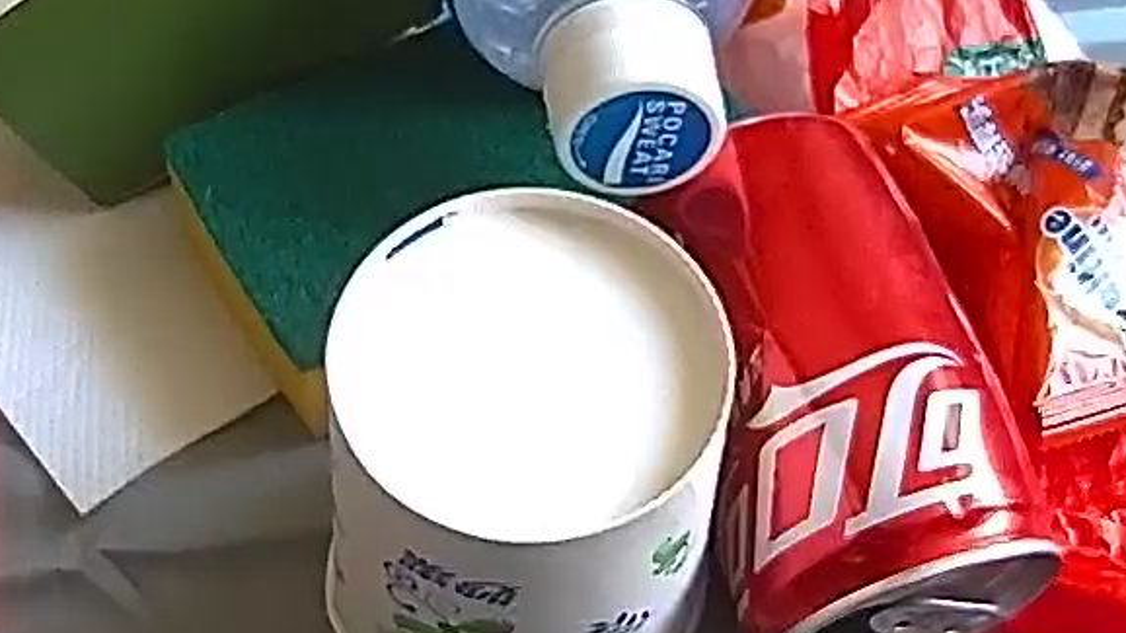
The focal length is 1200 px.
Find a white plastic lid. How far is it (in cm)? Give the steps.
Position in the image: (628, 69)
Edges: (546, 110), (717, 79)
Size in the image = √((717 − 546)² + (110 − 79)²) = 174 px
True size ≈ 2.9 cm
Depth = focal length × true size ÷ size in the image = 1200 × 2.9 ÷ 174 = 20.0 cm
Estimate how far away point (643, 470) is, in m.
0.148
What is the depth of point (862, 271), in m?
0.197
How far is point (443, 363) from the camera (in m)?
0.156
